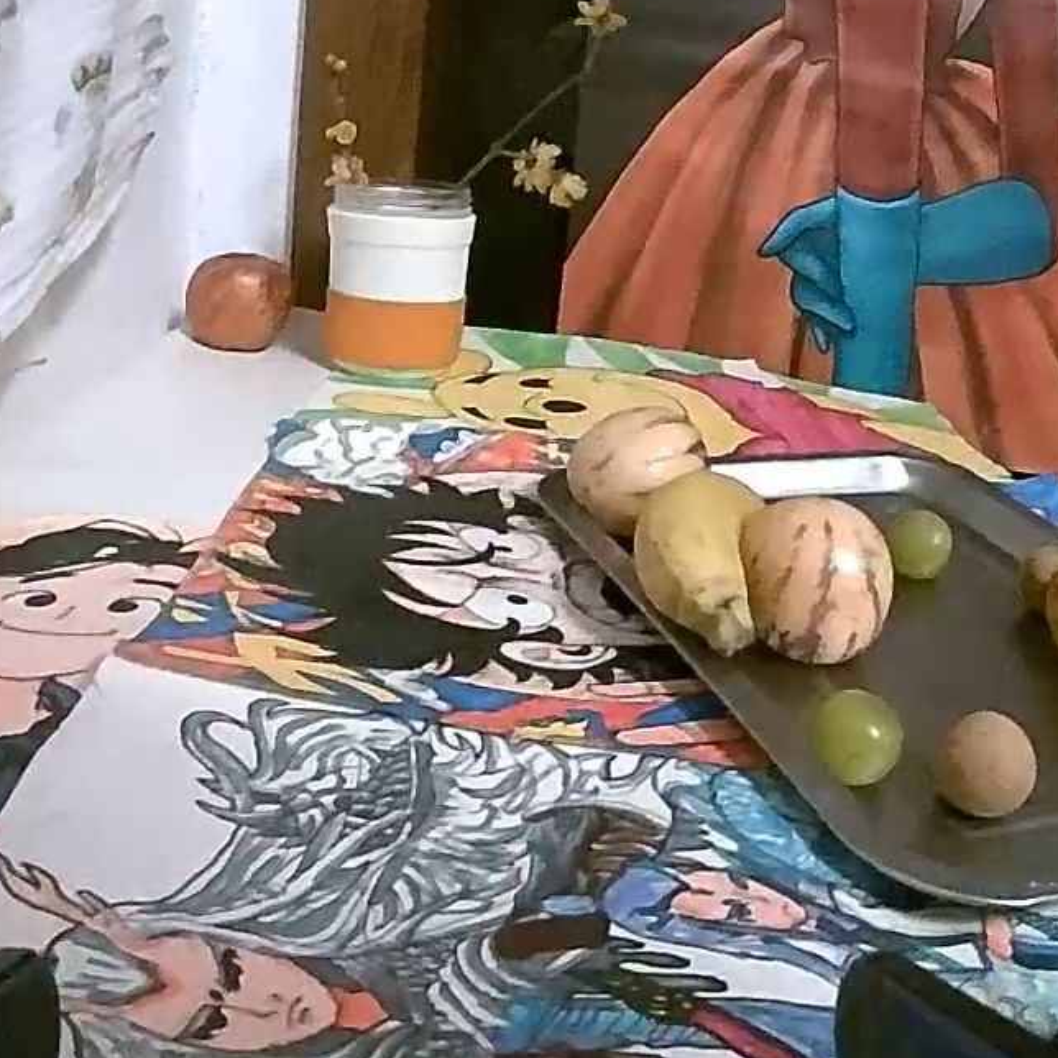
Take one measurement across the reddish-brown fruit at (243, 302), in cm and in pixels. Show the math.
Real size: about 6.1 cm
Endpoints: (184, 302), (286, 302)
Apparent size = 286 - 184 = 102 px
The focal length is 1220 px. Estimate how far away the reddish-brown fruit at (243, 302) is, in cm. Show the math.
Depth = focal length * real size / apparent size = 1220 * 6.1 / 102 = 73.0 cm
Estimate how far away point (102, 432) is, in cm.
53.7
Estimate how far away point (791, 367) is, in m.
0.97
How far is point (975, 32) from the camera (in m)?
0.83
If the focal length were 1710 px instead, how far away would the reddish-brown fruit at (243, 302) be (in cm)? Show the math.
Depth = focal length * real size / apparent size = 1710 * 6.1 / 102 = 102.3 cm
